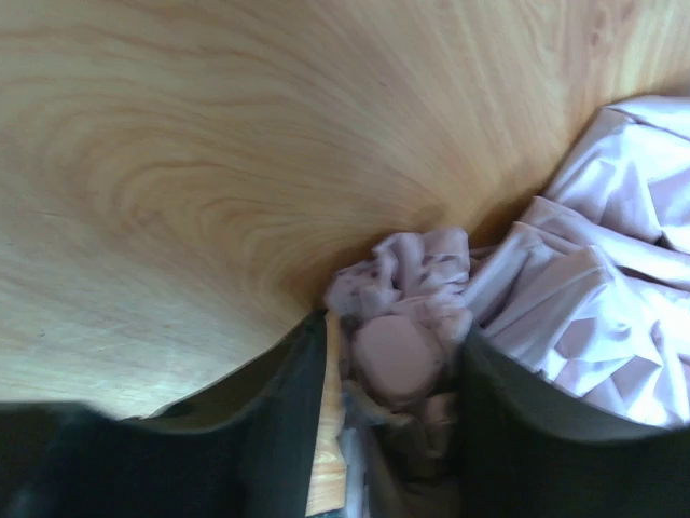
Question: Can you tell if point (389,475) is closer to the camera than point (595,230)? Write 1 for yes and 0 for no.
Answer: 1

Question: What is the depth value of point (242,159)?
Answer: 9.4 centimetres

Question: Does point (366,297) lie farther from the camera than point (110,119)? Write 1 for yes and 0 for no.
Answer: 1

